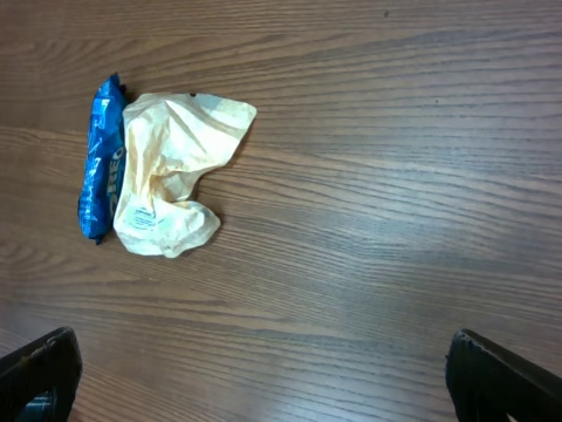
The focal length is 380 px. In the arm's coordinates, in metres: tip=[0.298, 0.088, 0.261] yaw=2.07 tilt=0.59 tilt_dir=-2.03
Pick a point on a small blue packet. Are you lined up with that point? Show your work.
Small blue packet: at (102, 181)
Where the gripper would land: (368, 259)
Error right in the picture ≈ -0.283 m
Error up in the picture ≈ 0.078 m
Picture right, in the arm's axes = (cos(yaw), sin(yaw)) = (cos(2.07), sin(2.07)) = (-0.479, 0.878)
Picture up, in the arm's axes = (-sin(yaw), cos(yaw)) = (-0.878, -0.479)
Move = error right × picture right + error up × picture up = -0.283 × (-0.479, 0.878) + 0.078 × (-0.878, -0.479) = (0.067, -0.286) m
Goal = tip + move = (0.298, 0.088) + (0.067, -0.286) = (0.365, -0.198) m
Distance to move = √(0.067² + (-0.286)²) = 0.294 m
Lined up (within 0.02 m)? 0.294 ≥ 0.02, so no
